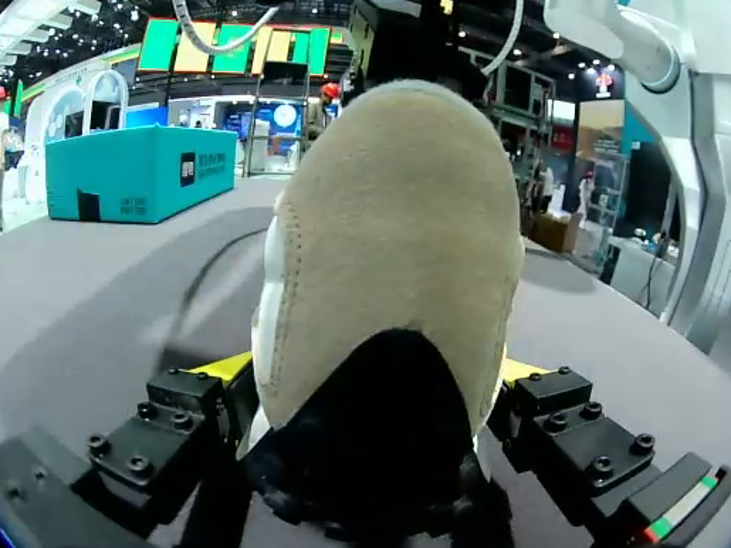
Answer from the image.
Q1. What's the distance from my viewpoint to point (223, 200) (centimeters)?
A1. 53.0 cm

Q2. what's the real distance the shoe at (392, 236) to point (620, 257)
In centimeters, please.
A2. 124.6 cm

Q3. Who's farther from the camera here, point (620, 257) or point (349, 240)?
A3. Point (620, 257)

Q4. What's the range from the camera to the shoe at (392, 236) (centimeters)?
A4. 6.3 cm

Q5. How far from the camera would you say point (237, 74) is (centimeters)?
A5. 422.0 cm

